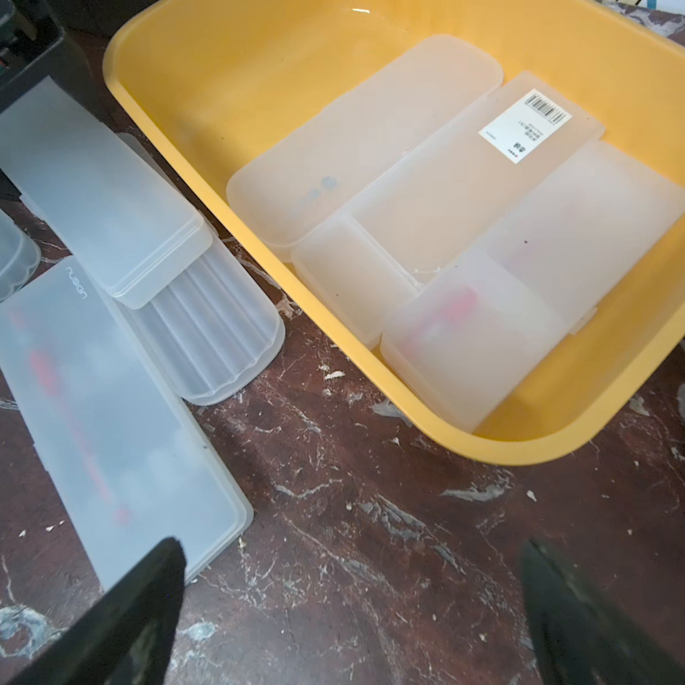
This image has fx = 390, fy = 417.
- Where do I need to move, side to side and up and down, to be pointing at the yellow bin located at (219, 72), in cm? Format: JSON Positive means left and down.
- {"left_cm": 10.7, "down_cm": -12.7}
- What is the projected distance from the fingertips to the yellow bin along the approach direction, in cm? Format: JSON
- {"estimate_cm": 30.0}
